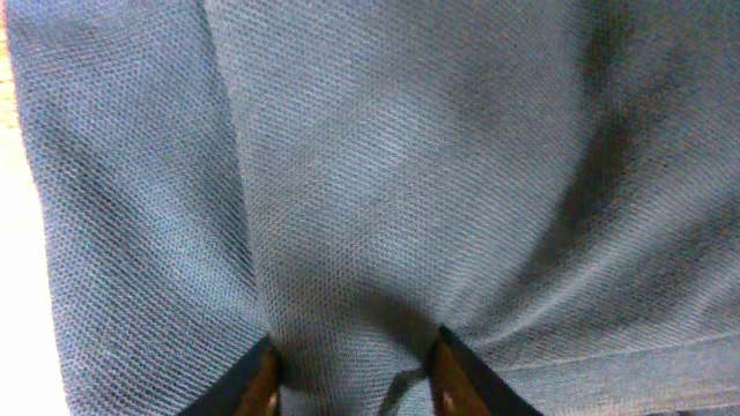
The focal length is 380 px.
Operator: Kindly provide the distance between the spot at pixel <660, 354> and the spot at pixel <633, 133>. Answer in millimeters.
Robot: 63 mm
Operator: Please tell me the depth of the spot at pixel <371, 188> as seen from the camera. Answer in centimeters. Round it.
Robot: 8 cm
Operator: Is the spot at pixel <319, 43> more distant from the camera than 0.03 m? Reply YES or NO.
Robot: YES
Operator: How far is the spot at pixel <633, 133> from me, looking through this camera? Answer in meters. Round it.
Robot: 0.09 m
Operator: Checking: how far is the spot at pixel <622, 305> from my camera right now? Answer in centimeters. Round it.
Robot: 10 cm
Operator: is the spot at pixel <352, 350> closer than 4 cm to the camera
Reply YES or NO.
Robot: NO
